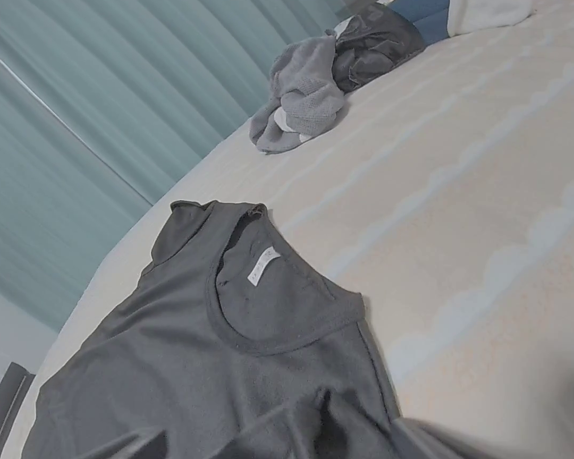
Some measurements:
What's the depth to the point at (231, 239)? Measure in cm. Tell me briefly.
Measured from the camera, the point at (231, 239) is 26.8 centimeters away.
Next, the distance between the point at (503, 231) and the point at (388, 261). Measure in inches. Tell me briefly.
The distance of the point at (503, 231) from the point at (388, 261) is about 2.3 inches.
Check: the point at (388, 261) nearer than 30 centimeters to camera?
yes
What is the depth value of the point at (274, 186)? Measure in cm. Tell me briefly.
From the lens, the point at (274, 186) is about 33.0 centimeters away.
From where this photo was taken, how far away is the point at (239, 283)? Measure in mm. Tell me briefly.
The point at (239, 283) is at a depth of 210 millimeters.
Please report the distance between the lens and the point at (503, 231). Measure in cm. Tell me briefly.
The z-distance from the camera to the point at (503, 231) is 11.1 centimeters.
